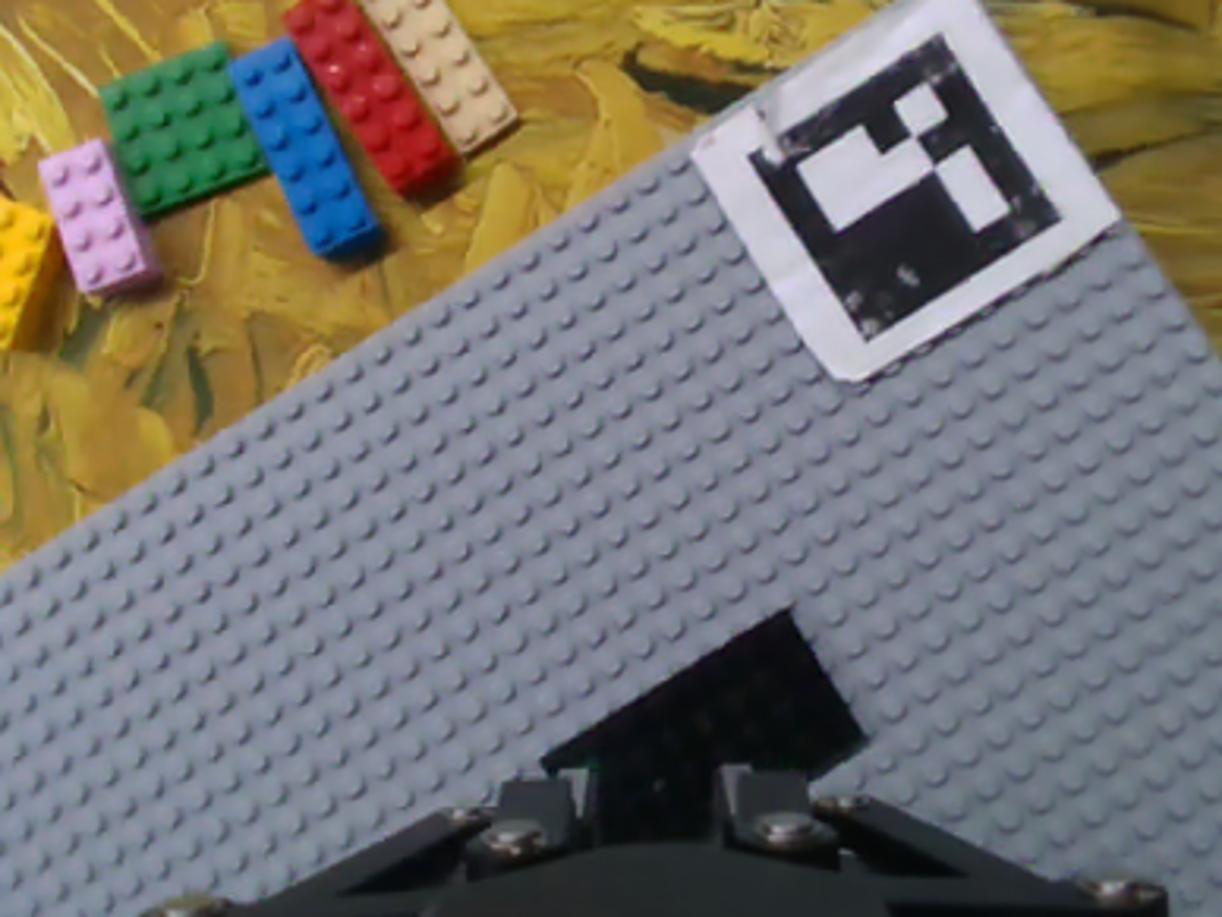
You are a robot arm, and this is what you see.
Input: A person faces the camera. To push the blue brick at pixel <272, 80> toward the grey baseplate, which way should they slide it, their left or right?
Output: Left.
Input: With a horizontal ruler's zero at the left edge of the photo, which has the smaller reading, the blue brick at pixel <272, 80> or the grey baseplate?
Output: The blue brick.
